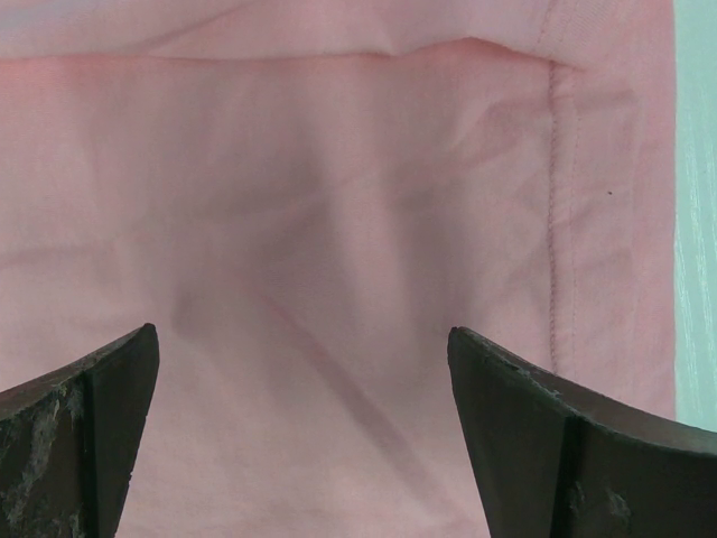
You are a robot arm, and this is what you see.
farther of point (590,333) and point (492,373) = Point (590,333)
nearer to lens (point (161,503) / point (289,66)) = Point (289,66)
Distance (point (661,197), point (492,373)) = 8.2cm
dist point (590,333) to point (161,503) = 16.2cm
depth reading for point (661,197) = 15.2cm
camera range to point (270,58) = 14.5cm
